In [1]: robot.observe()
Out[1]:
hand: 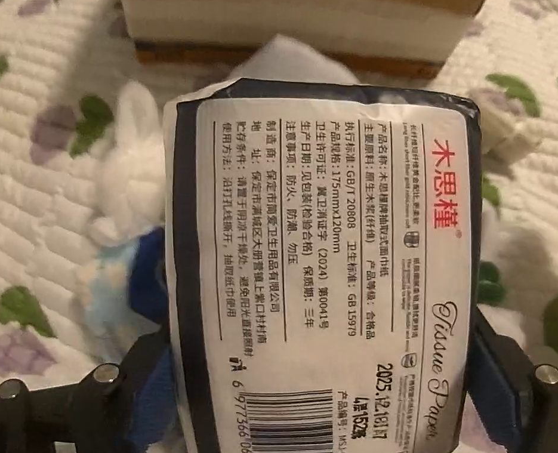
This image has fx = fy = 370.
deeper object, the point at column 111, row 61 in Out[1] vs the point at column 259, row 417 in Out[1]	point at column 111, row 61 in Out[1]
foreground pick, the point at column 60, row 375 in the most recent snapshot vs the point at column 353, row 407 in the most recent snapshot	point at column 353, row 407 in the most recent snapshot
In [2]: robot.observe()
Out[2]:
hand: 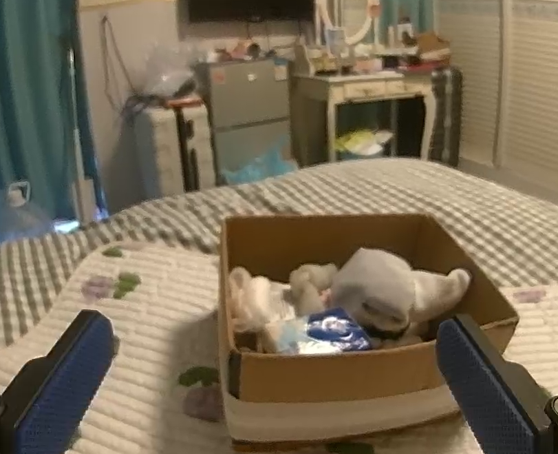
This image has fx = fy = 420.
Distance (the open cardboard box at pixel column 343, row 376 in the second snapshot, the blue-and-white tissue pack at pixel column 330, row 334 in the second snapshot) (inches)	2.3
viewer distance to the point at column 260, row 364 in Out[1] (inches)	3.3
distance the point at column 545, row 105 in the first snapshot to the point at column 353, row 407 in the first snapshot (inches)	10.2
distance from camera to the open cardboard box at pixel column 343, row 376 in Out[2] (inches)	10.2
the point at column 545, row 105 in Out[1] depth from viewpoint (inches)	8.4
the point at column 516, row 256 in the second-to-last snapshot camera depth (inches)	6.6
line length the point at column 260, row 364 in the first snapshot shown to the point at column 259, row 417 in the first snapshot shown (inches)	0.6
